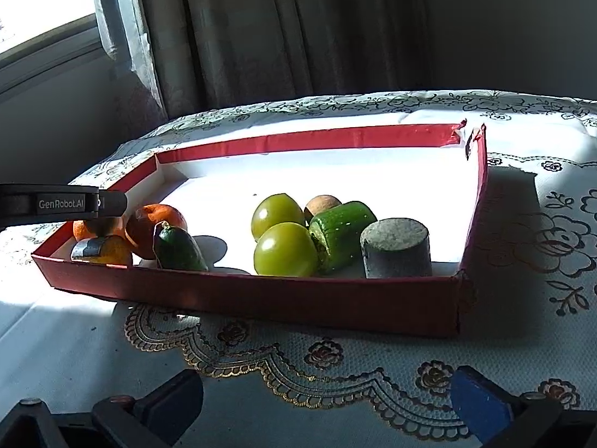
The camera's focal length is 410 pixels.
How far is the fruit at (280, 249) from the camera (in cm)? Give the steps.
True span ≈ 3.2 cm
Edge pixels: (255, 249), (315, 249)
Span in the image = 315 - 255 = 60 px
Distance from the camera = focal length * true span / span in the image = 410 * 3.2 / 60 = 21.9 cm
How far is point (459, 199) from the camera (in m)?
0.26
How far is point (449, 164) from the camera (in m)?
0.30
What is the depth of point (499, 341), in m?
0.17
